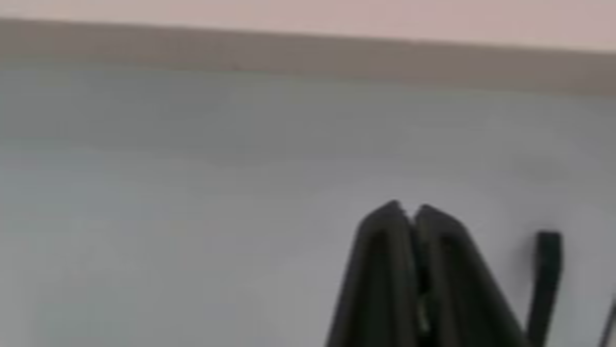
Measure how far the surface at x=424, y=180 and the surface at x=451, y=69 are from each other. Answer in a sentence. distance from the surface at x=424, y=180 to the surface at x=451, y=69 is roughly 50 mm
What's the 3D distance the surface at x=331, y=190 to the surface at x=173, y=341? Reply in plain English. Straight-line distance, the surface at x=331, y=190 to the surface at x=173, y=341: 157 mm.
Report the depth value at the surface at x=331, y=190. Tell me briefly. The depth of the surface at x=331, y=190 is 285 mm.
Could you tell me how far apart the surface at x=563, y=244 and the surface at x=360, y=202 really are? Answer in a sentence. The actual distance between the surface at x=563, y=244 and the surface at x=360, y=202 is close to 85 mm.
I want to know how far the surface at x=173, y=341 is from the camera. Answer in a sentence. The distance from the camera to the surface at x=173, y=341 comes out to 383 mm.
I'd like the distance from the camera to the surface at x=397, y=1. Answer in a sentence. In this image, the depth of the surface at x=397, y=1 is roughly 270 mm.
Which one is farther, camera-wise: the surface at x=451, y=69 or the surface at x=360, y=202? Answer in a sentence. Comparing the surface at x=360, y=202 and the surface at x=451, y=69, the more distant object is the surface at x=360, y=202.
